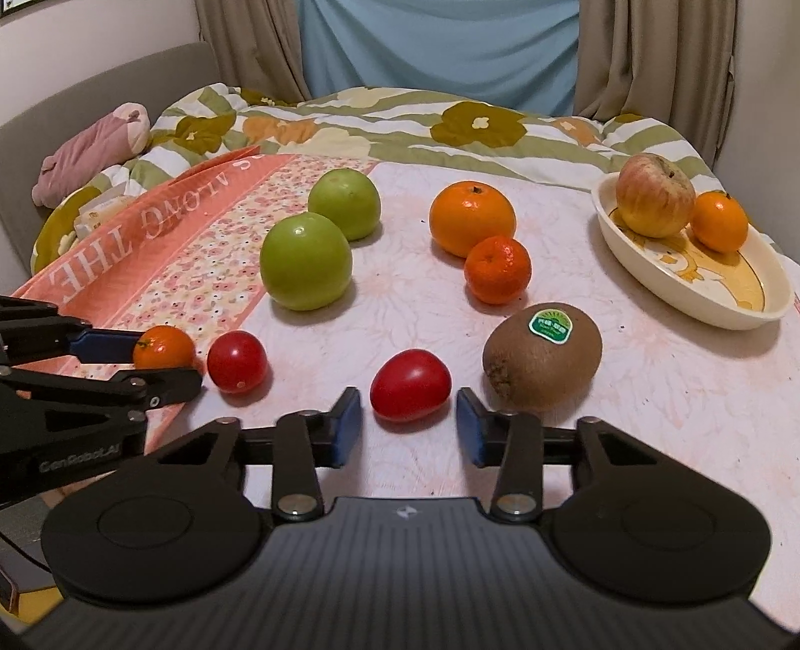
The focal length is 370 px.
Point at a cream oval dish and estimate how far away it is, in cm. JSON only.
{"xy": [650, 273], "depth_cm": 19.5}
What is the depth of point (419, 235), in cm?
27.1
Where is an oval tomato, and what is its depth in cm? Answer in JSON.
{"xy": [410, 384], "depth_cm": 15.3}
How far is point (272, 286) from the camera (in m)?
0.198
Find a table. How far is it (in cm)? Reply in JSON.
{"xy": [650, 400], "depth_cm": 16.1}
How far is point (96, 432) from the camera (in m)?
0.085
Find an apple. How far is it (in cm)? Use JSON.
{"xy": [655, 203], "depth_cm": 22.3}
